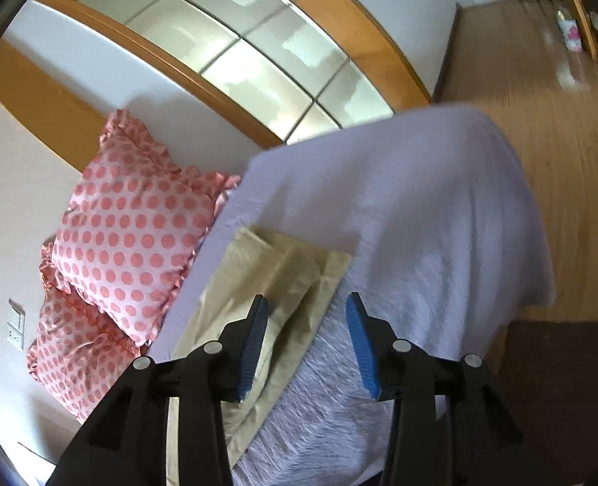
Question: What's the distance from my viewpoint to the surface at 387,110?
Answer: About 131.4 cm.

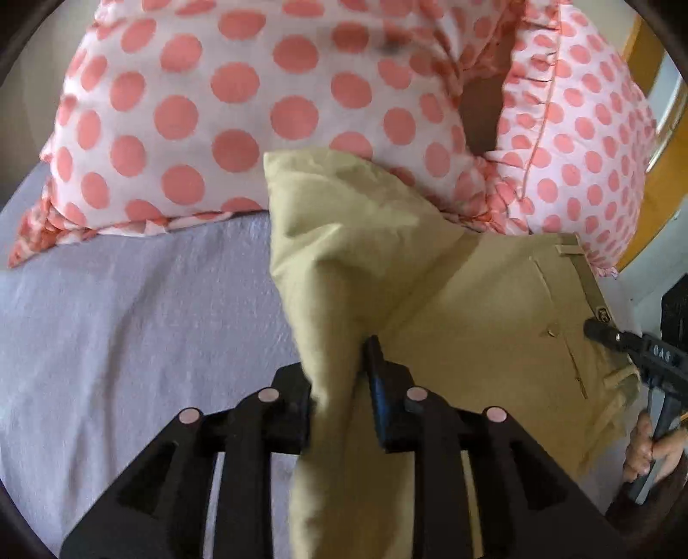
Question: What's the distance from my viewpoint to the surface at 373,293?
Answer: About 12.4 cm.

